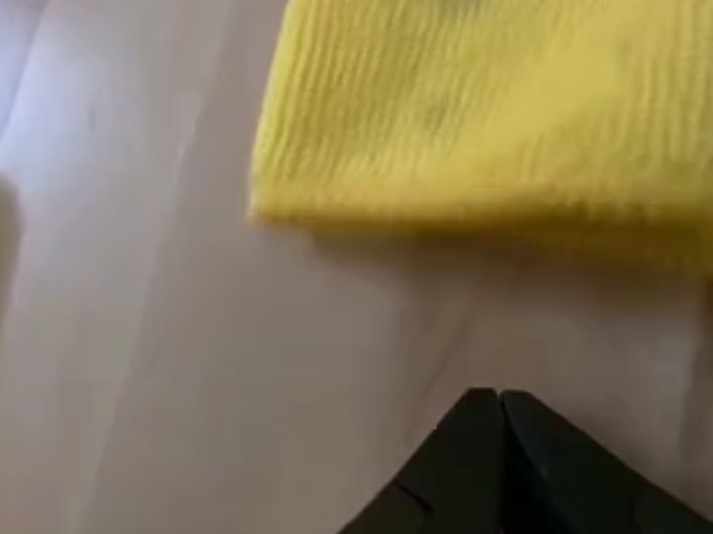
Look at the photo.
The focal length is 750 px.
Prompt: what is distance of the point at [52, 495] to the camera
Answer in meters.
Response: 0.131 meters

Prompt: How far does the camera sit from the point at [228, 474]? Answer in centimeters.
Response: 12.0 centimeters

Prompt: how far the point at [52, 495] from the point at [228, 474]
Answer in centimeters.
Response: 3.3 centimeters

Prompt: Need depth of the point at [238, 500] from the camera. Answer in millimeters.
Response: 119 millimeters

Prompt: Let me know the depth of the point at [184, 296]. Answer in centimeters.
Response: 13.1 centimeters

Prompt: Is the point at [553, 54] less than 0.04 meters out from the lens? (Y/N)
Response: N

